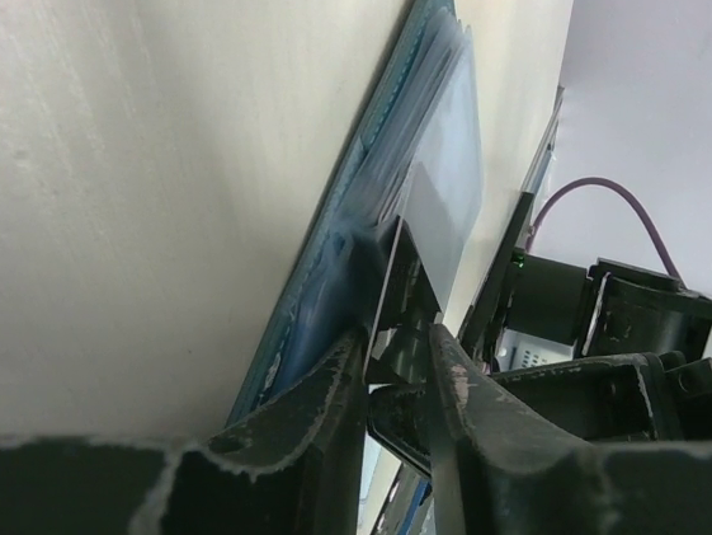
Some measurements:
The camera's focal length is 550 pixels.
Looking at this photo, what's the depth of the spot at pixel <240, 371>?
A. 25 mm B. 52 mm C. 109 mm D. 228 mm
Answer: C. 109 mm
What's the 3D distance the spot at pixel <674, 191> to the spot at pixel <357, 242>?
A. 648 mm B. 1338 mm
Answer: A. 648 mm
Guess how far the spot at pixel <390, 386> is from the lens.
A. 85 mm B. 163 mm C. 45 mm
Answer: B. 163 mm
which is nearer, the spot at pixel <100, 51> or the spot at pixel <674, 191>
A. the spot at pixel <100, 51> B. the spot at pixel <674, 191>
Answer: A. the spot at pixel <100, 51>
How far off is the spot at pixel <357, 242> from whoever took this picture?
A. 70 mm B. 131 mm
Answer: B. 131 mm
